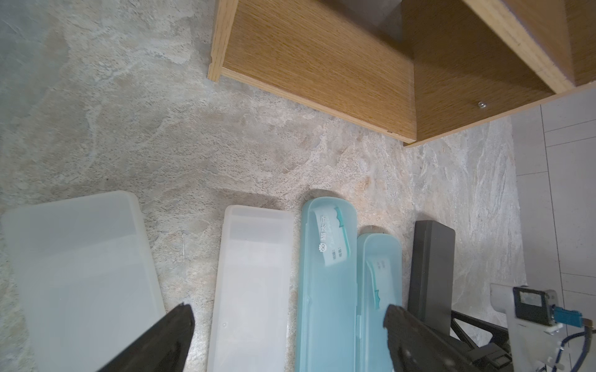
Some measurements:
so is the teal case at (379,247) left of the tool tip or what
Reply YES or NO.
NO
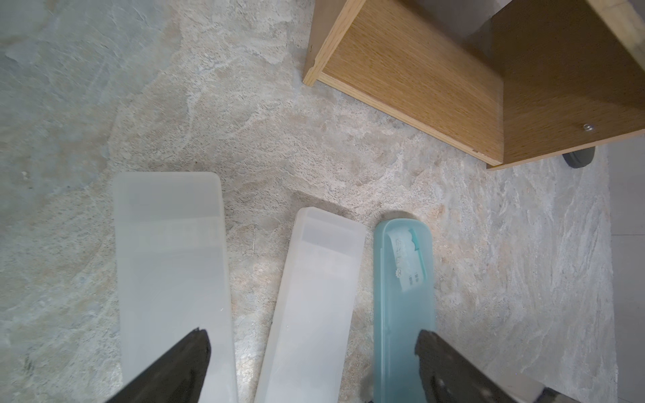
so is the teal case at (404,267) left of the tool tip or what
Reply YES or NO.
NO
